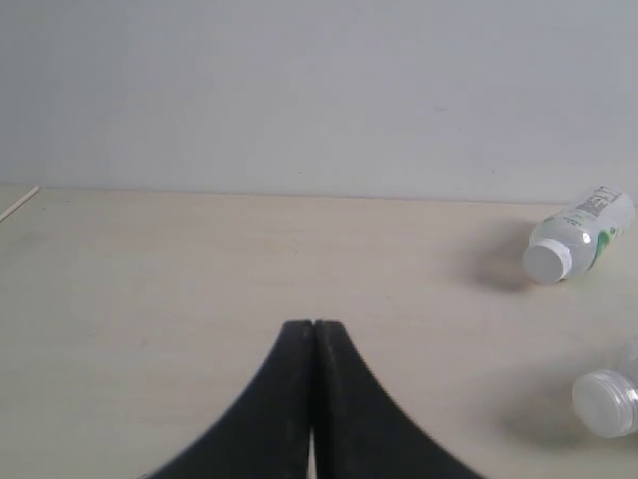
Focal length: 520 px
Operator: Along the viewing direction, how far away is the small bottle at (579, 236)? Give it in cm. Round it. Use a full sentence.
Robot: In camera coordinates, the small bottle at (579, 236) has a depth of 50 centimeters.
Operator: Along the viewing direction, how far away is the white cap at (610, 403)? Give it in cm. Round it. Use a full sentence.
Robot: In camera coordinates, the white cap at (610, 403) has a depth of 33 centimeters.
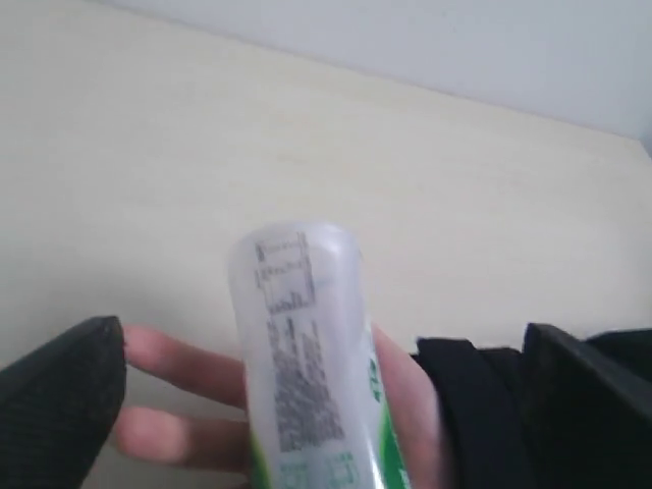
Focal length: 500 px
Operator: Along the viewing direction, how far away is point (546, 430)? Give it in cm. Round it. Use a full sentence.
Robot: In camera coordinates, point (546, 430) has a depth of 11 centimeters.
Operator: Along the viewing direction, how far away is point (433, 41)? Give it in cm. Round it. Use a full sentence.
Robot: In camera coordinates, point (433, 41) has a depth of 51 centimeters.
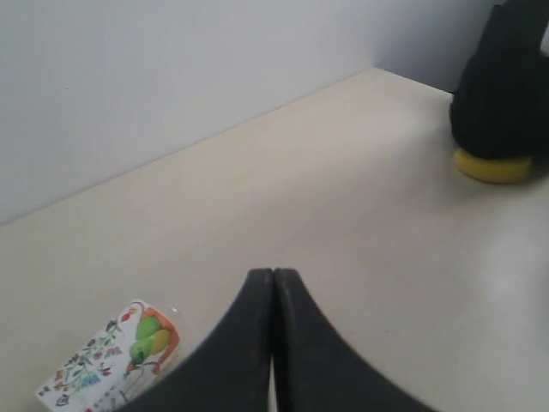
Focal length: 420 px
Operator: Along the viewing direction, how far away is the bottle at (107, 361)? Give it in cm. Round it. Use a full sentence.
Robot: In camera coordinates, the bottle at (107, 361) has a depth of 37 centimeters.
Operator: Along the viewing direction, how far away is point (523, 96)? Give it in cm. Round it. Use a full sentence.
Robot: In camera coordinates, point (523, 96) has a depth of 58 centimeters.
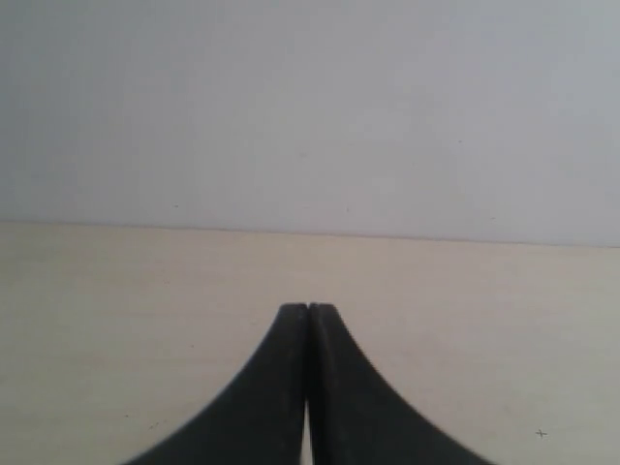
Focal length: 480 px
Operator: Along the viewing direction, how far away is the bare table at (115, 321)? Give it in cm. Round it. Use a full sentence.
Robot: In camera coordinates, the bare table at (115, 321) has a depth of 48 centimeters.
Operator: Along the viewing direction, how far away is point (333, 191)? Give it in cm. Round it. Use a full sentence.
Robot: In camera coordinates, point (333, 191) has a depth of 71 centimeters.
